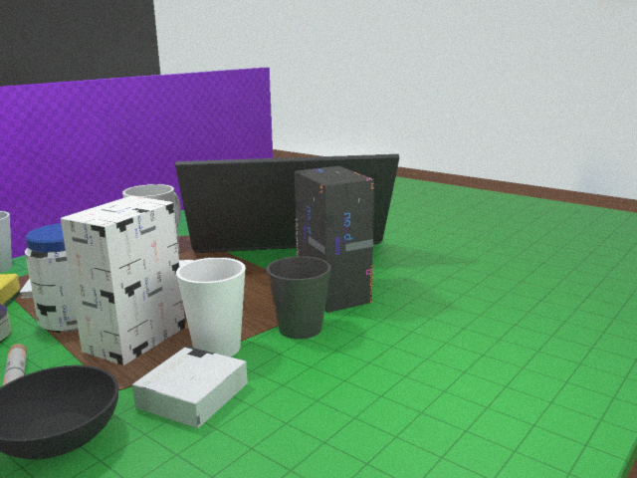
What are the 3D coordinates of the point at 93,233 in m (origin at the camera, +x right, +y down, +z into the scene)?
(-0.235, -0.006, 0.626)

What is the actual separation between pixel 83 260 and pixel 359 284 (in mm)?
343

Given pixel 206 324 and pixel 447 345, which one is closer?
pixel 206 324

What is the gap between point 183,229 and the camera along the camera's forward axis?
1.14m

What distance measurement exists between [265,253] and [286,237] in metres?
0.04

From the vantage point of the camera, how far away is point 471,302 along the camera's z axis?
81.2 cm

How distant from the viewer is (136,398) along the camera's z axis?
587 mm

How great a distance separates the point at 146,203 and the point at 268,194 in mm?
252

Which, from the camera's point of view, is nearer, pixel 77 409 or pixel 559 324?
pixel 77 409

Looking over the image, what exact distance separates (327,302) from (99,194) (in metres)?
0.80

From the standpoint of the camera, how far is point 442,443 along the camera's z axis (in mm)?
534

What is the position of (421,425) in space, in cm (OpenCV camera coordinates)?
(9.6, 17.3, 55.9)

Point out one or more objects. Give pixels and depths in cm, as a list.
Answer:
- bowl [55,410]: 57.9 cm
- laptop [265,198]: 92.0 cm

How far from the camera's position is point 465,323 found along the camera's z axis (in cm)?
75.4

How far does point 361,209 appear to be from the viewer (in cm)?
76.2

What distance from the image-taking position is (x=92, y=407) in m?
0.58

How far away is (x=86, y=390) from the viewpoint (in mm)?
589

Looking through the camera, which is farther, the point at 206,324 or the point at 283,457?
the point at 206,324
